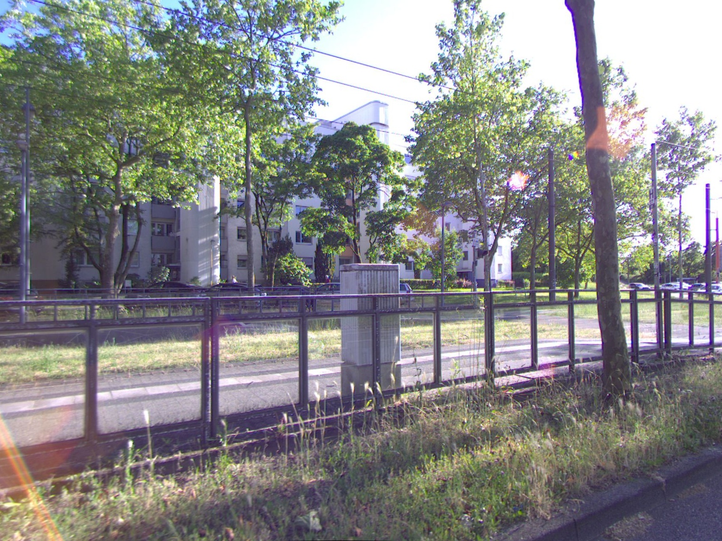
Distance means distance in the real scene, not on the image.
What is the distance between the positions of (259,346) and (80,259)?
114ft

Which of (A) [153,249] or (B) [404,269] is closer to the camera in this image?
(A) [153,249]

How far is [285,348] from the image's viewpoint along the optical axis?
8671 millimetres

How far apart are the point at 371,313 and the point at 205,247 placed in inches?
1472

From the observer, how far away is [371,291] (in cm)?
399

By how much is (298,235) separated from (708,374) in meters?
45.2

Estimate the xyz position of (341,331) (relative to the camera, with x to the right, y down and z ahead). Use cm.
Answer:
(-19, 54, 406)

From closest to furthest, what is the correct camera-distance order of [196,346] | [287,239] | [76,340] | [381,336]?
[381,336], [196,346], [76,340], [287,239]

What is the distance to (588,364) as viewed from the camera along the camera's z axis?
5.13m

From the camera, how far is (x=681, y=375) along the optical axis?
5764 mm

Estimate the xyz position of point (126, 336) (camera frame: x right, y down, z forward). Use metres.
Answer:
(-5.54, 1.52, 10.25)

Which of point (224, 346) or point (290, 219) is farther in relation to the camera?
point (290, 219)

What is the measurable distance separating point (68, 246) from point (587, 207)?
38347mm

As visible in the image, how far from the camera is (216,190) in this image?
39390 mm

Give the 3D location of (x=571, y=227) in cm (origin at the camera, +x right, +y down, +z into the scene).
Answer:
(2315, -457, 5022)

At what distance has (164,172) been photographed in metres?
22.0

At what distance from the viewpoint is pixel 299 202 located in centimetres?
4954

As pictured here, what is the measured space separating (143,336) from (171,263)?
107 ft

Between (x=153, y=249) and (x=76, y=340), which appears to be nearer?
(x=76, y=340)

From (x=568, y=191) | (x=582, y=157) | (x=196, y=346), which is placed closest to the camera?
(x=582, y=157)

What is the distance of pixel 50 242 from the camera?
3456cm

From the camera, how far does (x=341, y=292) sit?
13.2 ft

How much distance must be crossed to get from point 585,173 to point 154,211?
41.0 meters
